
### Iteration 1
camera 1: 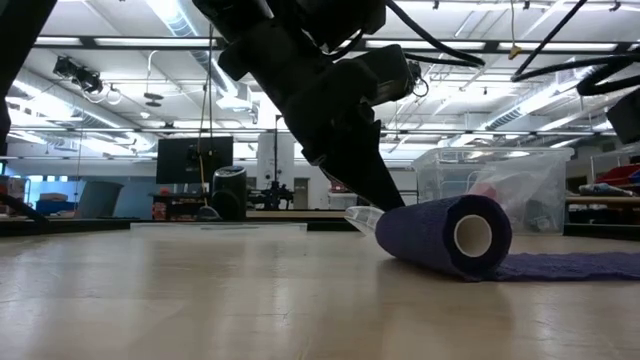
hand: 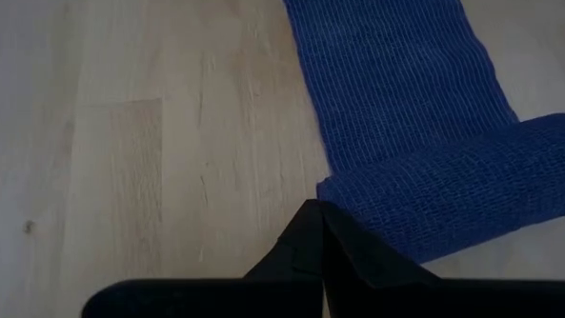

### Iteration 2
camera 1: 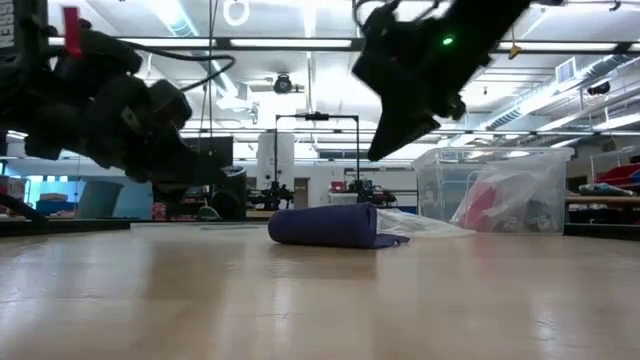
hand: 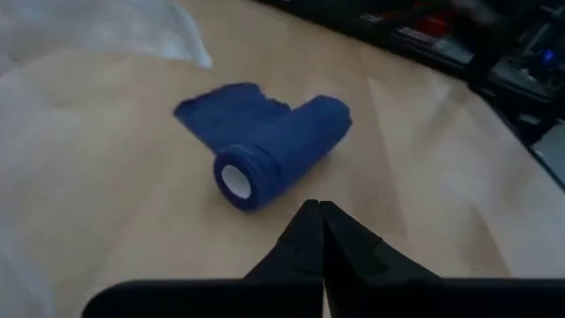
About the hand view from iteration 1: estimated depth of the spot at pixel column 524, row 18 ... 16.7 cm.
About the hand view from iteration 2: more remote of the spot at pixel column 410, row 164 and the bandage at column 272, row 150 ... The spot at pixel column 410, row 164.
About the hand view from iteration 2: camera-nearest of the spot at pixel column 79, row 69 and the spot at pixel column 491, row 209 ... The spot at pixel column 79, row 69.
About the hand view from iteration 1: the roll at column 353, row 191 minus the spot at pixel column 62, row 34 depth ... -4.8 cm.
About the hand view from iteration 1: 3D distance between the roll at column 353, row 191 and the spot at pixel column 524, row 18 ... 15.0 cm.
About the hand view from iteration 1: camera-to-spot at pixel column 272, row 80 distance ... 15.5 cm.
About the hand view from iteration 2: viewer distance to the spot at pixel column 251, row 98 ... 29.7 cm.
